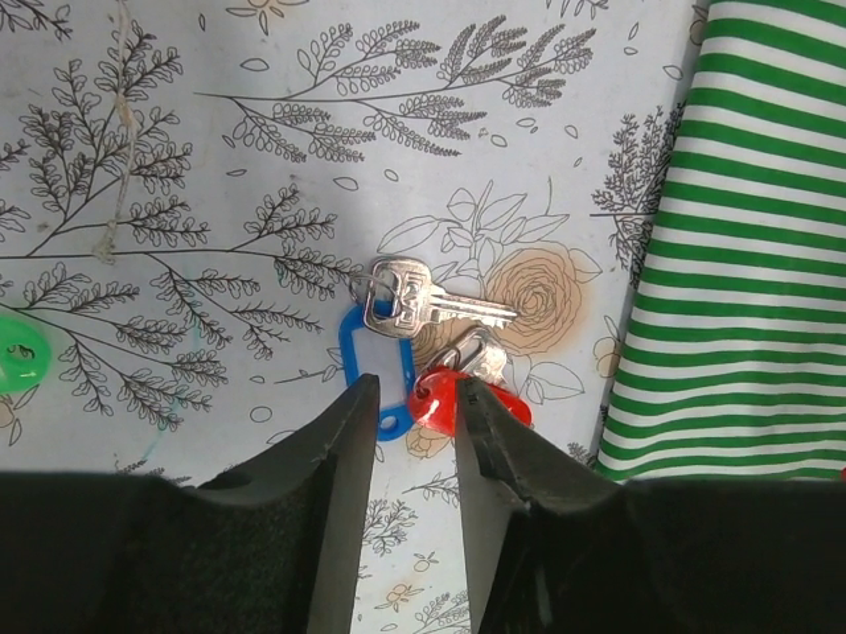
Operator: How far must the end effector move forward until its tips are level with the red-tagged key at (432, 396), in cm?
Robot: 0.7
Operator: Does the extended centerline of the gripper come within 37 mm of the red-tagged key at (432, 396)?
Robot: Yes
